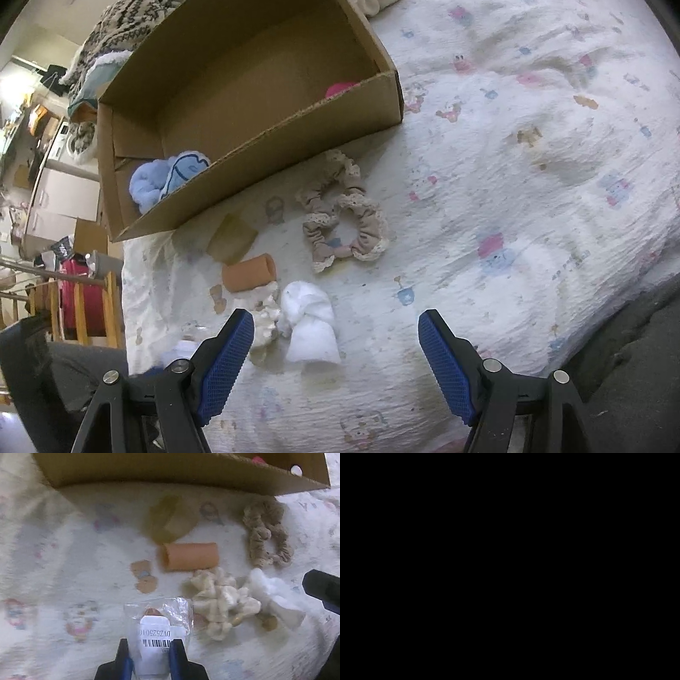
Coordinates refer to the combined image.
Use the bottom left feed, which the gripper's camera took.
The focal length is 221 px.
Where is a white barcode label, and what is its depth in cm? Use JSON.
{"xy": [158, 630], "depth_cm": 12.4}
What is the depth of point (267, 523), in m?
0.208
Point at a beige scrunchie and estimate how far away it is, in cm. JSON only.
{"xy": [266, 537], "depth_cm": 19.8}
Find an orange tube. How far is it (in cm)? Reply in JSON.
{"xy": [191, 556], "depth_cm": 18.8}
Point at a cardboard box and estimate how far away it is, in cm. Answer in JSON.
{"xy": [182, 464], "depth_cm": 15.0}
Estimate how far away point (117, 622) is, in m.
0.170
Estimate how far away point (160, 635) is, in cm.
12.3
